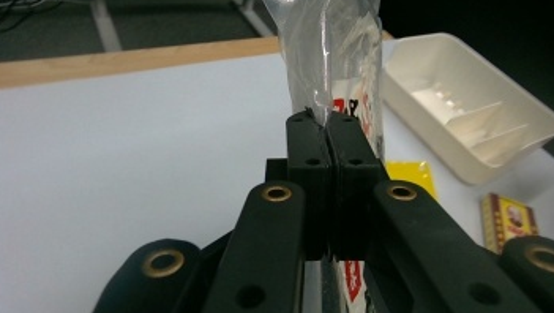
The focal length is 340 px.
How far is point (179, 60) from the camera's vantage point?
1.702ft

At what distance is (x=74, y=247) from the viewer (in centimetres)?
29.9

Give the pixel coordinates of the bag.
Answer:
(335,30)

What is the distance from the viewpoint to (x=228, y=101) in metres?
0.465

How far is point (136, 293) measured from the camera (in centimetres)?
5.5

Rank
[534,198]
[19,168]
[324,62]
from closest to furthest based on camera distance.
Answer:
[324,62]
[19,168]
[534,198]

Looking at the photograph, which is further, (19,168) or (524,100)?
(524,100)

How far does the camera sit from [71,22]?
63.88 inches

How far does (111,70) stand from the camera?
471 mm

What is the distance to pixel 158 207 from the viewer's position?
0.340m

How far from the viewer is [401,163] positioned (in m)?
0.440

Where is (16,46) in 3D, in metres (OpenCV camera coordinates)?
(-1.049, -0.443, 1.442)

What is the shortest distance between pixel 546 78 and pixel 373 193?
2.687 feet

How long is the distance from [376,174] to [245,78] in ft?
1.466

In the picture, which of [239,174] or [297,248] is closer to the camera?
[297,248]

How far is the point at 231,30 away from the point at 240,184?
168.8cm

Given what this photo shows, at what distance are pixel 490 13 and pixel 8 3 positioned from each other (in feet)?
6.353

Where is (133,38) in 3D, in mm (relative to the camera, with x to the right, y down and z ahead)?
(-671, -552, 1646)
